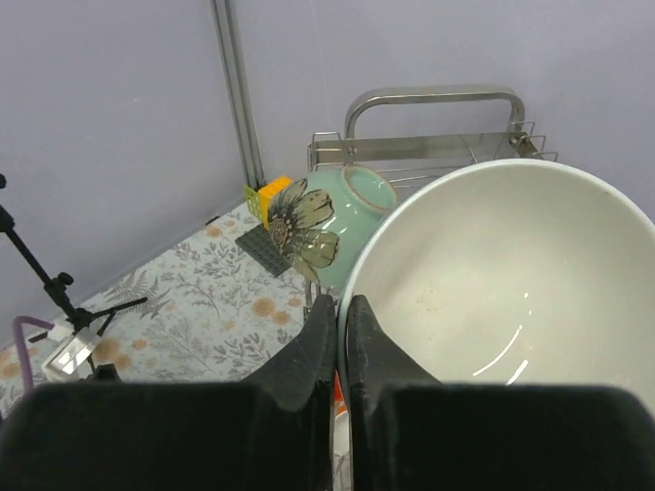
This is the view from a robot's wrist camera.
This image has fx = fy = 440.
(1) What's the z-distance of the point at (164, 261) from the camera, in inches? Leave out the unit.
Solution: 34.1
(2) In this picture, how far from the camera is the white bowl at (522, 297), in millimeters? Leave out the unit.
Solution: 167
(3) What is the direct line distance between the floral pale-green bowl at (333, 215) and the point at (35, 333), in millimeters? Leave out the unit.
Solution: 681
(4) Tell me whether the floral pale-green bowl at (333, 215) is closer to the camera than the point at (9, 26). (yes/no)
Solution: yes
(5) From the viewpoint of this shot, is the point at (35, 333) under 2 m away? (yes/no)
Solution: yes
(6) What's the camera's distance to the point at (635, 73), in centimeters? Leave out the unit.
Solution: 41.1
